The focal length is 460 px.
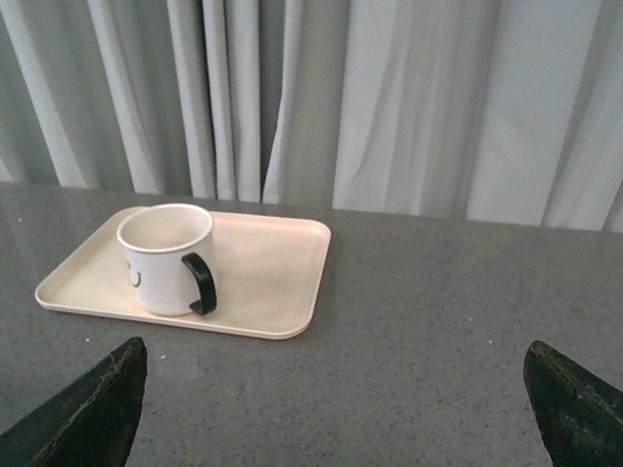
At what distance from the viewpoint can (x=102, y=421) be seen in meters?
0.077

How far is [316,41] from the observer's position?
57.7cm

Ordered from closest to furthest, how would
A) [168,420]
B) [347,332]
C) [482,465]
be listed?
1. [482,465]
2. [168,420]
3. [347,332]

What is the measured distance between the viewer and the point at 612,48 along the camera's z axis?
509mm

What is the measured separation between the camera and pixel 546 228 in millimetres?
647

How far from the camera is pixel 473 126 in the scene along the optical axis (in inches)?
23.78

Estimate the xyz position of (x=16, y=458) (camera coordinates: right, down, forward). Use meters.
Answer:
(-0.042, 0.032, 0.062)

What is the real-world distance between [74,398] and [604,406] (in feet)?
0.293

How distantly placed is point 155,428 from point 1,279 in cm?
31.3

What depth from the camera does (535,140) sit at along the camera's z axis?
57.0 cm

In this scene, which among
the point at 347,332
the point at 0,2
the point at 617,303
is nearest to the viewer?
the point at 347,332

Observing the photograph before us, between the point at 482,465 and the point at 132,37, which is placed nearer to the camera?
the point at 482,465

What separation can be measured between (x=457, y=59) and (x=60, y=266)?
53.1cm

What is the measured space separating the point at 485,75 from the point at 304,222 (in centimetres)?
28.9

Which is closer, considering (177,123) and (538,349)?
(538,349)

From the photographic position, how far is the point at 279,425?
36.0cm

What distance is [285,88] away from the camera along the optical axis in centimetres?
59.4

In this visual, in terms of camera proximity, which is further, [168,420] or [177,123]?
[177,123]

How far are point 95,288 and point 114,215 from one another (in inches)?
6.16

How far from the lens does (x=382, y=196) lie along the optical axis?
0.658 meters

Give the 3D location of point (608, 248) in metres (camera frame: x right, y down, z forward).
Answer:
(0.388, 0.020, 0.603)

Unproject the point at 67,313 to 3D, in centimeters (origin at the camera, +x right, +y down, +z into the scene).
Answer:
(-26.0, 8.6, 47.4)

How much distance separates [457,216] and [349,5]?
1.063 feet
